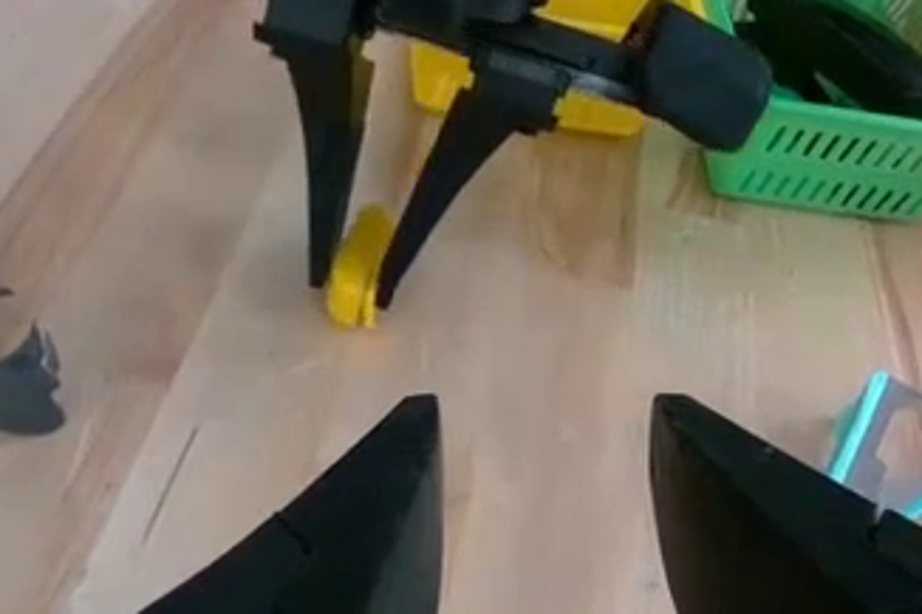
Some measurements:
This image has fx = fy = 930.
Question: Say right or left: where are the gripper jaws relative to the green tray at (x=852, y=162) in the photo?
Answer: left

Question: do the fingertips undershoot the green tray at (x=852, y=162) when the gripper goes 10 cm forward? (Y/N)
Answer: Y.

